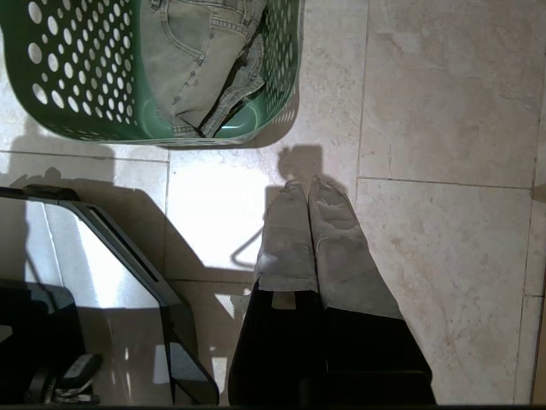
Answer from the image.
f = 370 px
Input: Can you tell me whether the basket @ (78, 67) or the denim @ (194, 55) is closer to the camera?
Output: The basket
